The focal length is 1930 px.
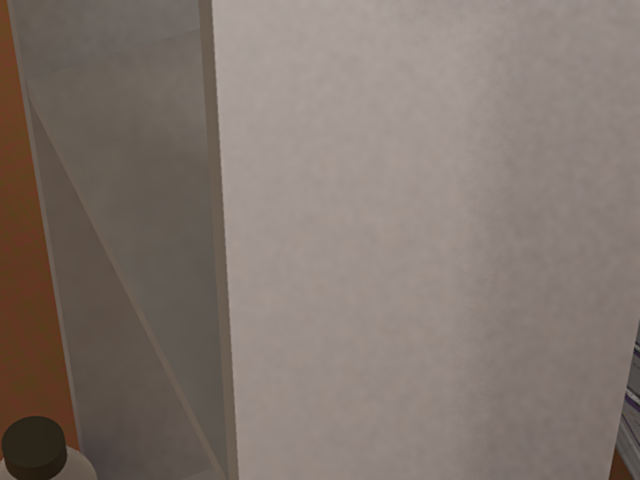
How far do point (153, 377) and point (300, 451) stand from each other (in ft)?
1.10

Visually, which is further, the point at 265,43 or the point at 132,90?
the point at 132,90

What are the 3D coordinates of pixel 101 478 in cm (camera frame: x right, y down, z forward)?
(-11.5, 12.5, 101.3)

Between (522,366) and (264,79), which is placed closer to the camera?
(264,79)

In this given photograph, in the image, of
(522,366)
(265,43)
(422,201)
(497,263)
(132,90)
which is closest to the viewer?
(265,43)

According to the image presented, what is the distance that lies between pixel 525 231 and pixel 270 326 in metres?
0.09

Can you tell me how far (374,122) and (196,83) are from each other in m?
0.26

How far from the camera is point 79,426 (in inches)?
38.42

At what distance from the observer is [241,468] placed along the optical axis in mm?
636

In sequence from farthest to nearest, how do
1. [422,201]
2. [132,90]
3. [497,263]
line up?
[132,90]
[497,263]
[422,201]

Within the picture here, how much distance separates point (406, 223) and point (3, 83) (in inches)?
28.64

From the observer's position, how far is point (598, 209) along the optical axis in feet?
2.03

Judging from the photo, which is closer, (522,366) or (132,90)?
(522,366)

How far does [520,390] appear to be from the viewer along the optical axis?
676 millimetres

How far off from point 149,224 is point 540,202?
0.19 metres

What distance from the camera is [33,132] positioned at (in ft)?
2.68

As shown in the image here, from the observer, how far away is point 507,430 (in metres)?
0.69

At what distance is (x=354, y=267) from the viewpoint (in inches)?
23.05

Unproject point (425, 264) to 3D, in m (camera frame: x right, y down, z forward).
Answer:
(0.033, 0.008, 0.600)

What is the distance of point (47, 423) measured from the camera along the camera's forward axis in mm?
923

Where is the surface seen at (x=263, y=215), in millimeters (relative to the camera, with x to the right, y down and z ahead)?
(-16, -7, 550)

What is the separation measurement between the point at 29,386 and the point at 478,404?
48.2cm

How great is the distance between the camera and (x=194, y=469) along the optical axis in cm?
104.3
